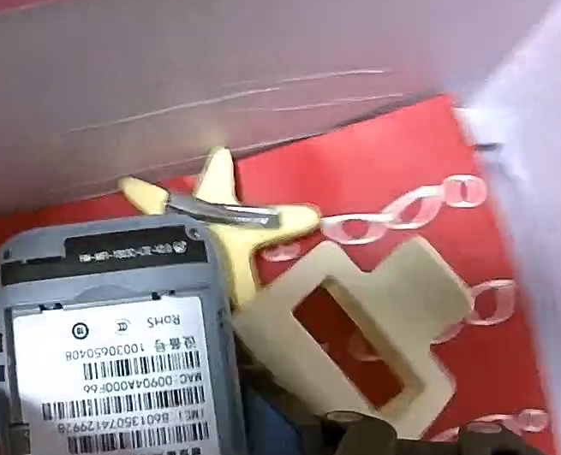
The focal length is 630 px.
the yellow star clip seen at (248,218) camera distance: 0.174 metres
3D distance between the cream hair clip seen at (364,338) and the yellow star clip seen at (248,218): 0.045 metres
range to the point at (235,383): 0.131 metres
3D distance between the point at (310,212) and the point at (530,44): 0.088 metres
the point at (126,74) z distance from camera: 0.134 metres
